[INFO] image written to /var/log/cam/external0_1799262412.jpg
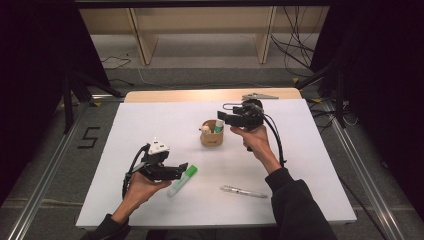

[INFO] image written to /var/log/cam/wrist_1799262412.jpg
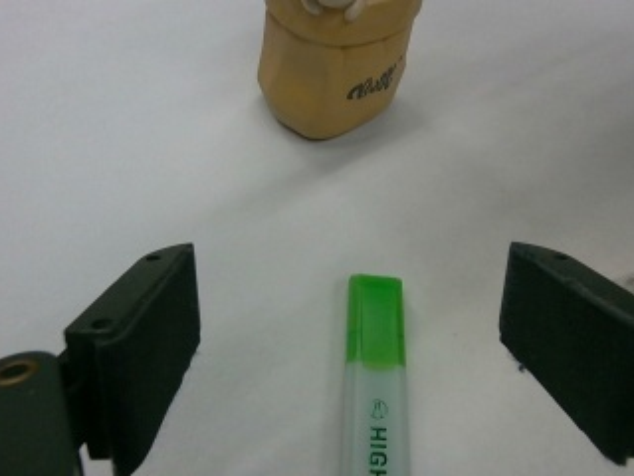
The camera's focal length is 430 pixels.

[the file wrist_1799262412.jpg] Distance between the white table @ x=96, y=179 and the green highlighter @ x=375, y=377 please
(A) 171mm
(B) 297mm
(A) 171mm
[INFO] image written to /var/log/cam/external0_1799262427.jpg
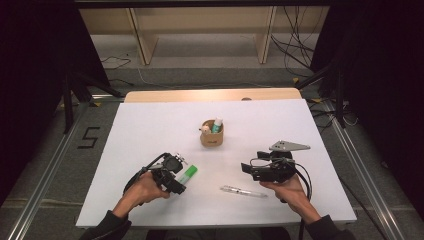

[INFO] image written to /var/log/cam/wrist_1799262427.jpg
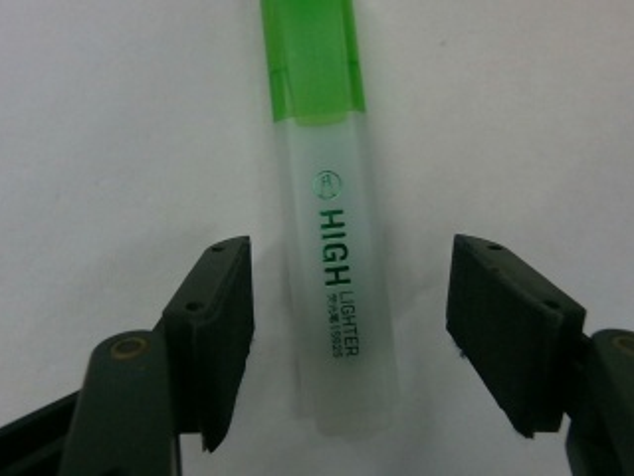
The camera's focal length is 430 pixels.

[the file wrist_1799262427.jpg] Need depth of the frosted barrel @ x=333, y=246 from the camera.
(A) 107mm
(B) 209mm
(A) 107mm
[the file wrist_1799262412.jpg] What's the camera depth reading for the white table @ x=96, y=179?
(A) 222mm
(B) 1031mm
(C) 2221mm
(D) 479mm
(A) 222mm
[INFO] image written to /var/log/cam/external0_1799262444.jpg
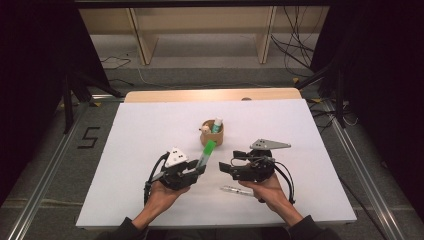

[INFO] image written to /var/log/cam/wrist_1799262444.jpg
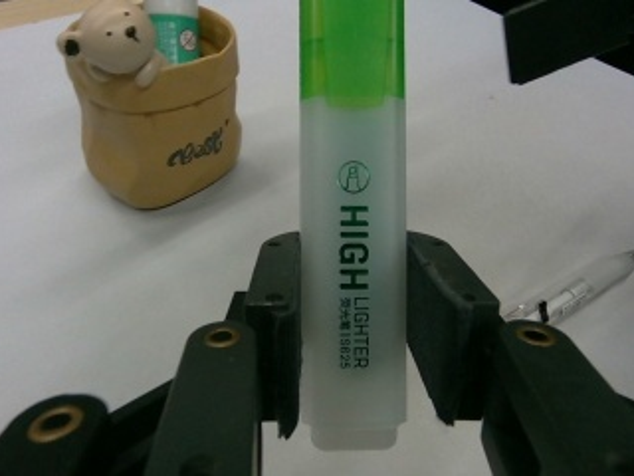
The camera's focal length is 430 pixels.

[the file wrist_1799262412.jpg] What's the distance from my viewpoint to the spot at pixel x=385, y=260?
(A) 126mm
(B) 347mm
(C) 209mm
(C) 209mm
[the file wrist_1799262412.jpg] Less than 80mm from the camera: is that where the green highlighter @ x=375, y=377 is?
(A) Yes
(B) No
(B) No
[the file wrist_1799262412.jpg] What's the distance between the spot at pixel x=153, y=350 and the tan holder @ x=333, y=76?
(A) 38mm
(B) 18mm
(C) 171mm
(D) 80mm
(C) 171mm
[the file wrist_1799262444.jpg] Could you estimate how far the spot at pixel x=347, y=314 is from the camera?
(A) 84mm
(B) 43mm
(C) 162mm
(A) 84mm
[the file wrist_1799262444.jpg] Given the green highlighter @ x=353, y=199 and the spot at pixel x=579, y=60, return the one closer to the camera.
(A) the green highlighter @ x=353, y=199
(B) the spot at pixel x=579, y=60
(A) the green highlighter @ x=353, y=199
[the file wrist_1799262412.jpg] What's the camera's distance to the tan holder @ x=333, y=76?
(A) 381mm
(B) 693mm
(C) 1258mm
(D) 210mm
(D) 210mm
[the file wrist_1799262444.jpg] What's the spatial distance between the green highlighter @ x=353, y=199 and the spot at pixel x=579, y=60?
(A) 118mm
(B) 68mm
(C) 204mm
(A) 118mm
